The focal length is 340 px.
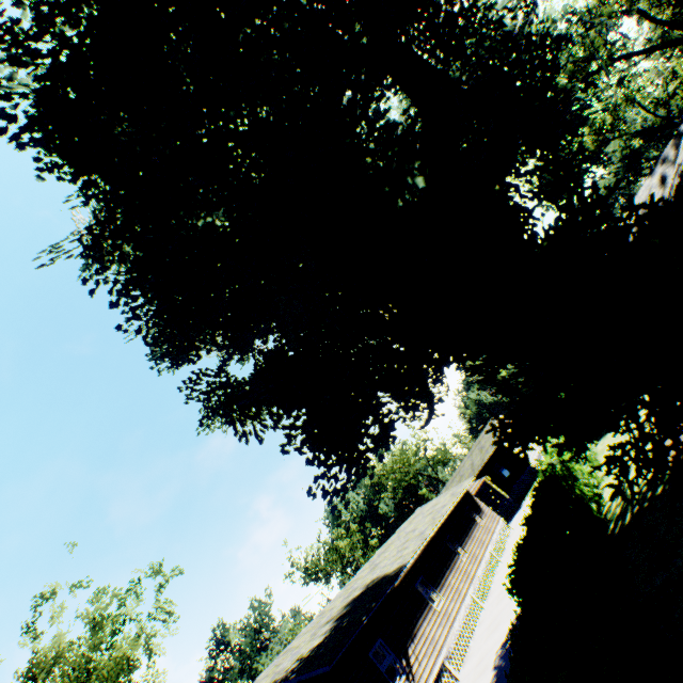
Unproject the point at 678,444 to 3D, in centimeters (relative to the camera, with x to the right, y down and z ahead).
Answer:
(859, 263, 871)

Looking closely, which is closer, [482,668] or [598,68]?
[482,668]

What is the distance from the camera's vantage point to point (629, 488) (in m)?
8.52

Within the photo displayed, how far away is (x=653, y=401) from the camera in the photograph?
9562 mm

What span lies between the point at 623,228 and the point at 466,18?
9.40m

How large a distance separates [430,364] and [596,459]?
441 inches

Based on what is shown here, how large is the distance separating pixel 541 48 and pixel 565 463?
19.1m

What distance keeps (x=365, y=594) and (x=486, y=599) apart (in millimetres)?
8019

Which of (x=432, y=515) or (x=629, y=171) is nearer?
(x=432, y=515)

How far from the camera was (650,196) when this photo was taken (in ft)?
32.2

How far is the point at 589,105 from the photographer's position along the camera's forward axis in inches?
551

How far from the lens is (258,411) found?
1938 cm

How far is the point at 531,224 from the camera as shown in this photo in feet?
35.3

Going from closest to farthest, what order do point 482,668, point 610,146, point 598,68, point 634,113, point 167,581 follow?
point 482,668, point 167,581, point 598,68, point 634,113, point 610,146

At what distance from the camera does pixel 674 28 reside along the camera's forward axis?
2505 centimetres

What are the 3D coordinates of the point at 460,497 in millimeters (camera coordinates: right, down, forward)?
(9947, 13069, 28547)

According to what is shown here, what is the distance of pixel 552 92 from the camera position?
1384 centimetres

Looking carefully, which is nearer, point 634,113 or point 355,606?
point 355,606

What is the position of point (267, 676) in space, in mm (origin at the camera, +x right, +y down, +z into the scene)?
(-3472, 15660, 15984)

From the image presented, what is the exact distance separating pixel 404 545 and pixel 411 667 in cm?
738

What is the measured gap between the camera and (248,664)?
249ft

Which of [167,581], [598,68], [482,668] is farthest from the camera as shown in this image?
[598,68]

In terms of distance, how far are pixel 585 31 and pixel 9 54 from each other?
22736 millimetres
